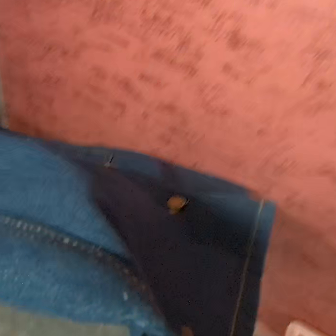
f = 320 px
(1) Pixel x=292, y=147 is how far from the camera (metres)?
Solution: 0.424 metres
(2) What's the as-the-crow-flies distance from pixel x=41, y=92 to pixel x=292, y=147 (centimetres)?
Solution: 50.3 centimetres
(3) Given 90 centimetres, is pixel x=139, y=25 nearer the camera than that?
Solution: yes
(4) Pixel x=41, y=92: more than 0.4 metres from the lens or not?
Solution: yes
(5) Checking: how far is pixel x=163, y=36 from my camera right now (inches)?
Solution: 18.0 inches
